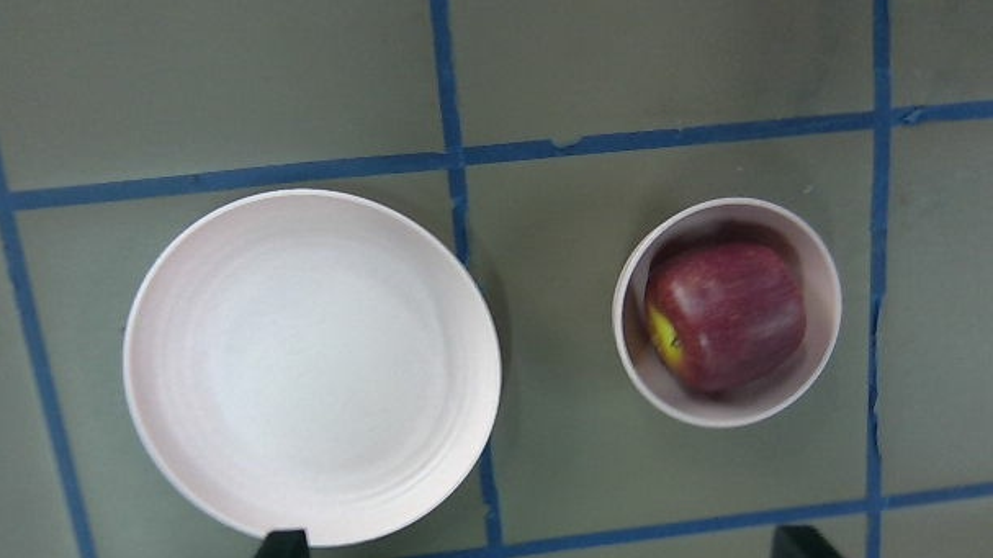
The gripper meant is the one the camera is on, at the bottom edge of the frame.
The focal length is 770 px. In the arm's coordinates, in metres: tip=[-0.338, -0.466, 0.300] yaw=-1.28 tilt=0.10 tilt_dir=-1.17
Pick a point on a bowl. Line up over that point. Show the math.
Bowl: at (728, 218)
Going straight down, the gripper lands at: (464, 340)
Gap right in the picture ~ 0.141 m
Gap up in the picture ~ 0.063 m
Picture right, in the arm's axes = (cos(yaw), sin(yaw)) = (cos(-1.28), sin(-1.28)) = (0.287, -0.958)
Picture up, in the arm's axes = (-sin(yaw), cos(yaw)) = (0.958, 0.287)
Move = gap right * picture right + gap up * picture up = 0.141 * (0.287, -0.958) + 0.063 * (0.958, 0.287) = (0.101, -0.117) m
New position = tip + move = (-0.338, -0.466) + (0.101, -0.117) = (-0.237, -0.583) m
Length of the move = sqrt(0.101**2 + (-0.117)**2) = 0.155 m
Lined up to begin with (within 0.02 m)? 0.155 >= 0.02, so no
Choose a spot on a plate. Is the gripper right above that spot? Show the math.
Plate: at (314, 367)
Going straight down, the gripper lands at: (464, 340)
Gap right in the picture ~ -0.084 m
Gap up in the picture ~ -0.015 m
Picture right, in the arm's axes = (cos(yaw), sin(yaw)) = (cos(-1.28), sin(-1.28)) = (0.287, -0.958)
Picture up, in the arm's axes = (-sin(yaw), cos(yaw)) = (0.958, 0.287)
Move = gap right * picture right + gap up * picture up = -0.084 * (0.287, -0.958) + (-0.015) * (0.958, 0.287) = (-0.038, 0.076) m
New position = tip + move = (-0.338, -0.466) + (-0.038, 0.076) = (-0.376, -0.390) m
Length of the move = sqrt((-0.038)**2 + 0.076**2) = 0.085 m
Lined up (within 0.02 m)? 0.085 >= 0.02, so no
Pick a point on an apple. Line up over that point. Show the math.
Apple: at (725, 321)
Going straight down, the gripper lands at: (464, 340)
Gap right in the picture ~ 0.128 m
Gap up in the picture ~ 0.013 m
Picture right, in the arm's axes = (cos(yaw), sin(yaw)) = (cos(-1.28), sin(-1.28)) = (0.287, -0.958)
Picture up, in the arm's axes = (-sin(yaw), cos(yaw)) = (0.958, 0.287)
Move = gap right * picture right + gap up * picture up = 0.128 * (0.287, -0.958) + 0.013 * (0.958, 0.287) = (0.049, -0.119) m
New position = tip + move = (-0.338, -0.466) + (0.049, -0.119) = (-0.289, -0.585) m
Length of the move = sqrt(0.049**2 + (-0.119)**2) = 0.129 m
Lined up to begin with (within 0.02 m)? 0.129 >= 0.02, so no
